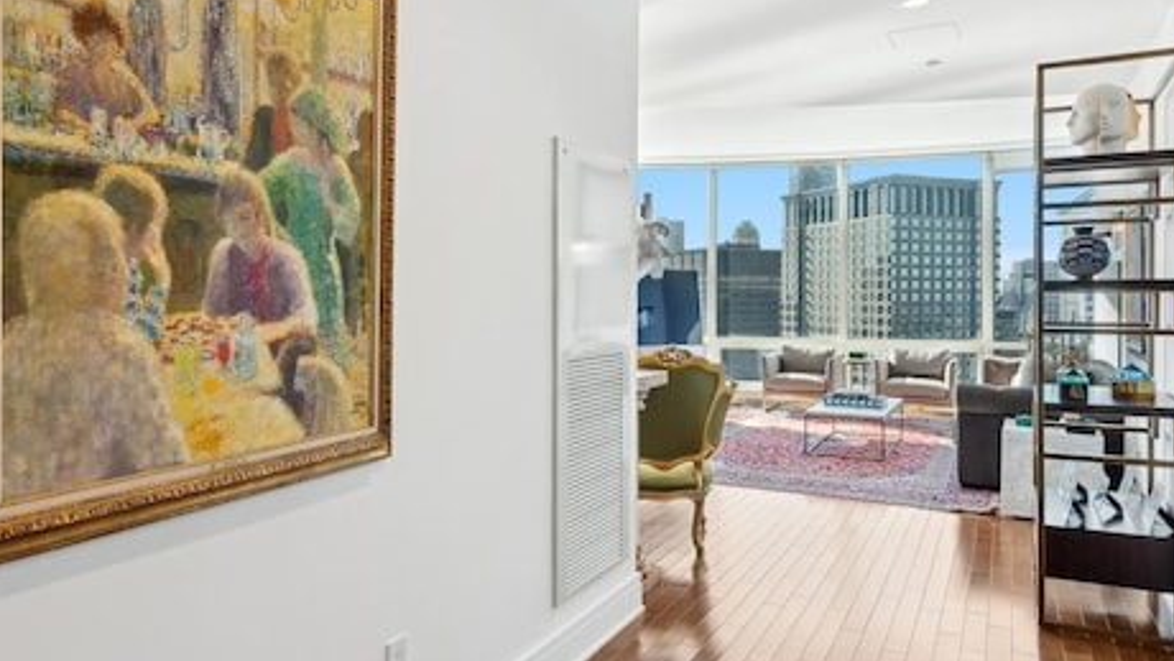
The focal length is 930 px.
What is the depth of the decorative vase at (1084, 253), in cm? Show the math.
Opposite edges: (1084, 226), (1084, 280)
True span ≈ 21.3 cm
Span in pixels = 280 − 226 = 54 px
Distance = focal length × true span / span in pixels = 930 × 21.3 / 54 = 366.8 cm
